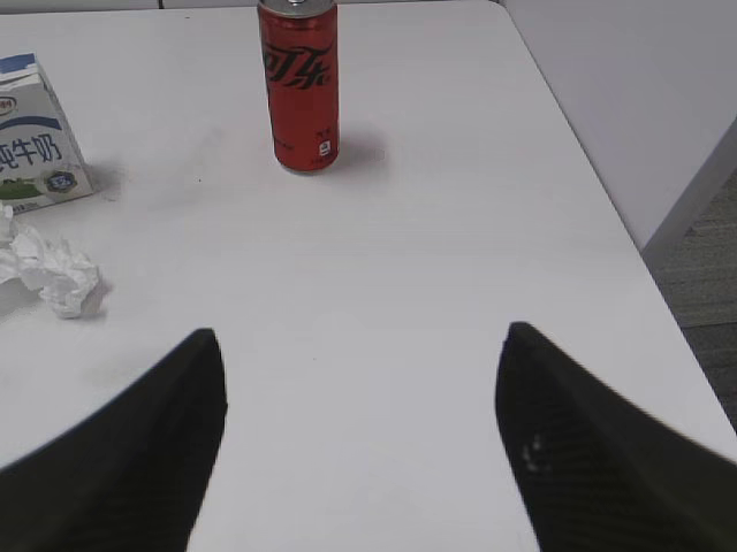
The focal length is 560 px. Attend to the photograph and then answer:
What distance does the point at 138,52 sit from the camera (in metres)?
0.576

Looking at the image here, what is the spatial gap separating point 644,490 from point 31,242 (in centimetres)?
38.7

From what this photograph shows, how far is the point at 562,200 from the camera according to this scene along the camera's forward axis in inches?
18.38

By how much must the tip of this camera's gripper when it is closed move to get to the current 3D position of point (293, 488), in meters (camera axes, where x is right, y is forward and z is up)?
(-0.042, 0.195, -0.104)

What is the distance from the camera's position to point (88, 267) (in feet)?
1.217

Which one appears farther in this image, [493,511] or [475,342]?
[475,342]

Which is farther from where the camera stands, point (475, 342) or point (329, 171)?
point (329, 171)

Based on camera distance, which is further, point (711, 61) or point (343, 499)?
point (711, 61)

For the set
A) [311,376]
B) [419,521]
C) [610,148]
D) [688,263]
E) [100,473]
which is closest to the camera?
[100,473]

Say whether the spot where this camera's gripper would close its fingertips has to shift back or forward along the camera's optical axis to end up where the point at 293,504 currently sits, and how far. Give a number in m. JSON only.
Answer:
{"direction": "forward", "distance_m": 0.189}

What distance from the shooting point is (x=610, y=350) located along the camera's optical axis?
1.255 ft

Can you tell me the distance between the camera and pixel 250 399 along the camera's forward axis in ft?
1.132

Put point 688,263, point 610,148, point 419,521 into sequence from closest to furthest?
point 419,521, point 610,148, point 688,263

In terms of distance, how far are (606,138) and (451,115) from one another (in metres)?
0.137

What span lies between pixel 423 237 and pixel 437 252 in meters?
0.017

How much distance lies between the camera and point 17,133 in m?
0.382

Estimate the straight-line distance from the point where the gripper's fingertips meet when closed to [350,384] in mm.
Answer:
240

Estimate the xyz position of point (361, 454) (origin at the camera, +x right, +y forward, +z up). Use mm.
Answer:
(-6, 329, -116)

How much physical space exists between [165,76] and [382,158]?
236 millimetres

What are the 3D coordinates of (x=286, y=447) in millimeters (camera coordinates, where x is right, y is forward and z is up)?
(-49, 329, -112)

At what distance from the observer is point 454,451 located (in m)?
0.334

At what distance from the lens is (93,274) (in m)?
0.372

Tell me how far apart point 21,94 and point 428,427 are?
1.095 ft

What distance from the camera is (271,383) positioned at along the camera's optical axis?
0.352 meters

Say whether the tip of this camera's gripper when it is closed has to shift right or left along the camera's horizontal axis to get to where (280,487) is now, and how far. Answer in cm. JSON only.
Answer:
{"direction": "left", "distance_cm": 4.9}

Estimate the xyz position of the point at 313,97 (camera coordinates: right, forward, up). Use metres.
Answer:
(-0.042, 0.419, 0.117)

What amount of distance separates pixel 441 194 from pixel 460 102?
0.129m
